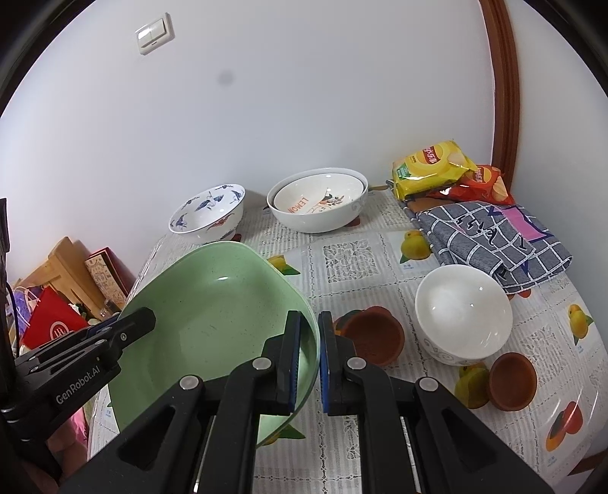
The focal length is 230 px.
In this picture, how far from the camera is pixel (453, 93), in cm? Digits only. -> 38
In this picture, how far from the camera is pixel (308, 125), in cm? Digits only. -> 45
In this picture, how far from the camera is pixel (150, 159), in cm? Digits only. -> 46
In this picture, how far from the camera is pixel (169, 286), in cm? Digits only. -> 16
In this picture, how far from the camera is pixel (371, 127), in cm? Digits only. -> 46
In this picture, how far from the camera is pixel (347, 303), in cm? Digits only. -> 32
